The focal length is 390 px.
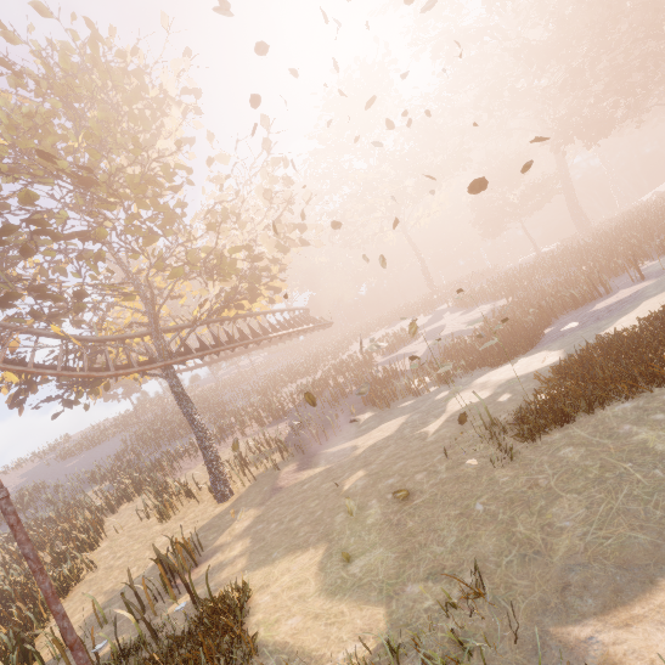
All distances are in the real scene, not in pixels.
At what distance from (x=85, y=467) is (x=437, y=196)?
162 ft

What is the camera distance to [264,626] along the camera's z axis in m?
5.81

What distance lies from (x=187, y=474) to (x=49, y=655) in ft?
41.9

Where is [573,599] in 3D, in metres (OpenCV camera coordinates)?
(2.51, 2.80, 3.89)

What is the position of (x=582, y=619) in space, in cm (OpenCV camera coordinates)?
(247, 284, 367)

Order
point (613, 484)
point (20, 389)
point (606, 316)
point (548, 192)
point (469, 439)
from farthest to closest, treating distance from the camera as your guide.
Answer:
point (548, 192) > point (20, 389) > point (606, 316) > point (469, 439) > point (613, 484)

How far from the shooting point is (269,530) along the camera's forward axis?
420 inches

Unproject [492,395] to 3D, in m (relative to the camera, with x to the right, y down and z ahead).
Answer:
(4.81, 1.93, 11.56)

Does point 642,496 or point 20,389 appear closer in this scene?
point 642,496

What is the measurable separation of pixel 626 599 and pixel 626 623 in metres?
0.26

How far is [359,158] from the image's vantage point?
44911 millimetres

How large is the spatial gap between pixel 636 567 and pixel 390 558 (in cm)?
333

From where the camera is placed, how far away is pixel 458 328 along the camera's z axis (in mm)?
27623

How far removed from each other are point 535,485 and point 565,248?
34982 mm

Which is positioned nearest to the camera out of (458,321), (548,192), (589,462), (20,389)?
(589,462)

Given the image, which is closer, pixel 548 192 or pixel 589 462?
pixel 589 462

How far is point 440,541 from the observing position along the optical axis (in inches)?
229

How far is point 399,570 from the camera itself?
5.64 m

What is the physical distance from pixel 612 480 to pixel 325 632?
4.38 m

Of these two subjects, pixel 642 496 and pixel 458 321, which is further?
pixel 458 321

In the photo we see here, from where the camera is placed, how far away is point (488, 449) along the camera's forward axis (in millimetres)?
7788

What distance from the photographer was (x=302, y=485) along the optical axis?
13.5 m

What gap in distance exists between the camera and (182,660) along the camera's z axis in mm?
5714
